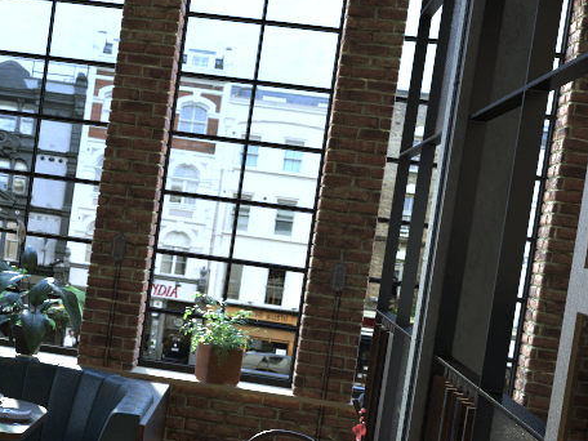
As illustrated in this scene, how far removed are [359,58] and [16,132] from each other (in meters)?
2.00

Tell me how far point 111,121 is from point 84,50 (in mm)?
560

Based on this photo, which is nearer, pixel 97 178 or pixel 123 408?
pixel 123 408

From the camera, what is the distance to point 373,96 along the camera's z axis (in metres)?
6.28

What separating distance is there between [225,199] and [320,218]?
598mm

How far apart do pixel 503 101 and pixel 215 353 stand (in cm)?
366

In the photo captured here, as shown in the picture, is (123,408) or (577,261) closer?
(577,261)

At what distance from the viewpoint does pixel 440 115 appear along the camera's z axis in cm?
412

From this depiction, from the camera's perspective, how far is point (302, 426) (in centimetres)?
627

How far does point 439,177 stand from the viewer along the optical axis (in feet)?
11.2

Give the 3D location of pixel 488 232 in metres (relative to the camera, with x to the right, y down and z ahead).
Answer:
(0.53, 0.04, 3.27)

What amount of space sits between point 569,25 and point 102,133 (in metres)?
2.65

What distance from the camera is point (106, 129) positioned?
654 cm

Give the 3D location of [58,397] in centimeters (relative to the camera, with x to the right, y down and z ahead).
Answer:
(-126, 95, 599)

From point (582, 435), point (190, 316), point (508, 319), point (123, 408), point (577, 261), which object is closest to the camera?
point (582, 435)

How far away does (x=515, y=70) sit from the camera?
3276 millimetres

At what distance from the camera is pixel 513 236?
2.56 metres

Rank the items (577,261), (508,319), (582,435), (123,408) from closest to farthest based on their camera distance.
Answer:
1. (582,435)
2. (577,261)
3. (508,319)
4. (123,408)

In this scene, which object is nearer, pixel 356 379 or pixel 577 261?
pixel 577 261

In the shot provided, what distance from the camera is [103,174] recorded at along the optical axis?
625 cm

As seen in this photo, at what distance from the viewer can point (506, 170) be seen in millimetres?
3273

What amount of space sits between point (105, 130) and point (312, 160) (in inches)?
47.5

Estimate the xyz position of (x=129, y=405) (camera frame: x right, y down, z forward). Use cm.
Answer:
(-75, 85, 513)
